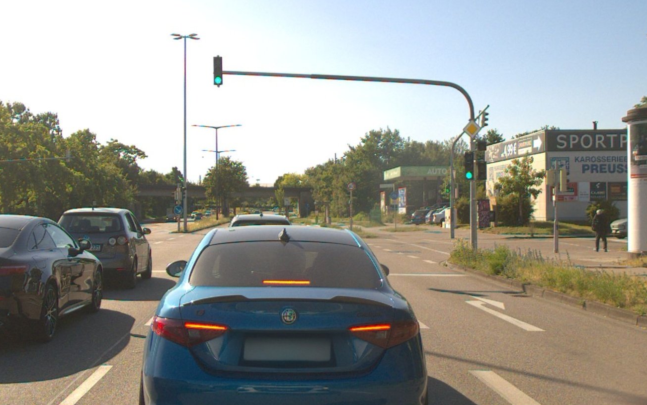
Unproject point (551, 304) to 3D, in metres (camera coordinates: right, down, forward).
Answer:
(4.13, 1.76, 14.77)

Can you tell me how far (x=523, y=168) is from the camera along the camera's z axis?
177 feet

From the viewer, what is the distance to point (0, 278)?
27.9 feet

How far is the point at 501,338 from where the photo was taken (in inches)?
410

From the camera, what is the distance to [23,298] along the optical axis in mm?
8517

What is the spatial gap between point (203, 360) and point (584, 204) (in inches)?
2178

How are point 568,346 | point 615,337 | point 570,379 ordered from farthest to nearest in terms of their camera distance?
point 615,337 > point 568,346 > point 570,379

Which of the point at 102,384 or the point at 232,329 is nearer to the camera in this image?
the point at 232,329

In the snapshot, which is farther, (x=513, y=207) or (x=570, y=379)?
(x=513, y=207)

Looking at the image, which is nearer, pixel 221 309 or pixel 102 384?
pixel 221 309

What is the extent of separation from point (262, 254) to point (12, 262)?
4637mm

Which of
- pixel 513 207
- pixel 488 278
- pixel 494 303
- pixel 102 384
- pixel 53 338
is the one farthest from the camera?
pixel 513 207

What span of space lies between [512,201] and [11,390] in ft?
168

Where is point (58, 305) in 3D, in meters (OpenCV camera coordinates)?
(-3.21, 1.18, 9.58)

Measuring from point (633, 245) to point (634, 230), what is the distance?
15.5 inches

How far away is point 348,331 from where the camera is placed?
464 centimetres

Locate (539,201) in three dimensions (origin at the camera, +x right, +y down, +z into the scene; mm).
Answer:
(15291, -54, 57672)

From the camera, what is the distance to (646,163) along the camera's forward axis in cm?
2302

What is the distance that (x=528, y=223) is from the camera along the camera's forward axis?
5521 cm

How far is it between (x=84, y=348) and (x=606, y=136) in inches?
2092

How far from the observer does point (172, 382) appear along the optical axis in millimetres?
4563

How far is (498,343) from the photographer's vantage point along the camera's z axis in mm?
9995

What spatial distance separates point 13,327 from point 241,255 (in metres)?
4.39
